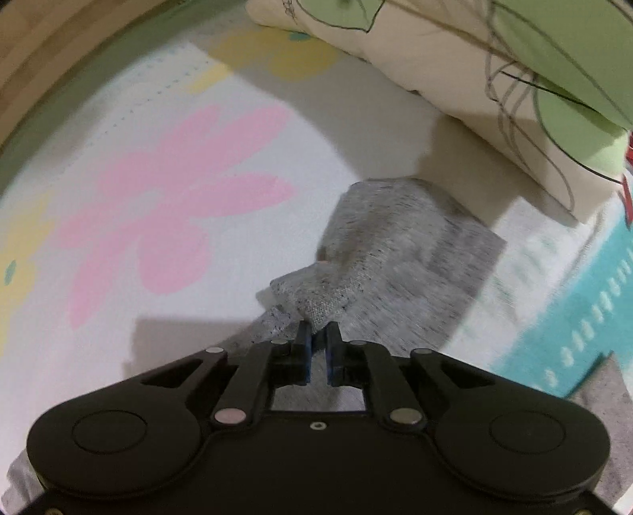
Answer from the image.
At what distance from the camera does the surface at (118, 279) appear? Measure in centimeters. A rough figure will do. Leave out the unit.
23
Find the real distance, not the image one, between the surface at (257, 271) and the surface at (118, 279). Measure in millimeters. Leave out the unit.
144
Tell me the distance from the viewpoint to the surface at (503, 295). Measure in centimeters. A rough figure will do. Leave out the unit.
16
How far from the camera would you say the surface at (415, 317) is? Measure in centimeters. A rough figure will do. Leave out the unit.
15
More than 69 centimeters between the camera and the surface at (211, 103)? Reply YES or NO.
NO
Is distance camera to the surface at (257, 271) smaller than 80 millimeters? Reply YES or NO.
NO
